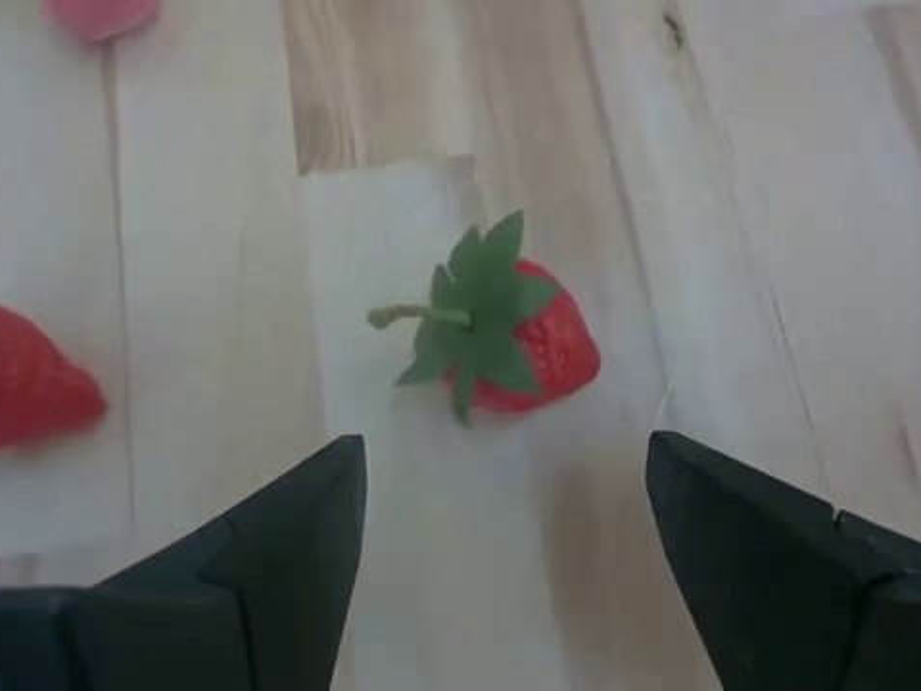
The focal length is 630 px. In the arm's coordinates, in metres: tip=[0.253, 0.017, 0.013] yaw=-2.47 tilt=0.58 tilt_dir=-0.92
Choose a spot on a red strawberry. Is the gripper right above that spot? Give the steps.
Red strawberry: pixel (503, 336)
Going straight down, the gripper lands at: (494, 462)
Error right in the image: about 0.000 m
Error up in the image: about 0.023 m
Image right, in the arm's axes = (cos(yaw), sin(yaw)) = (cos(-2.47), sin(-2.47)) = (-0.783, -0.622)
Image up, in the arm's axes = (-sin(yaw), cos(yaw)) = (0.622, -0.783)
Move = error right * image right + error up * image up = 0.000 * (-0.783, -0.622) + 0.023 * (0.622, -0.783) = (0.014, -0.018) m
Target = tip + move = (0.253, 0.017) + (0.014, -0.018) = (0.267, -0.001) m
Length of the move = sqrt(0.014^2 + (-0.018)^2) = 0.023 m
Lined up (within 0.02 m)? 0.023 >= 0.02, so no
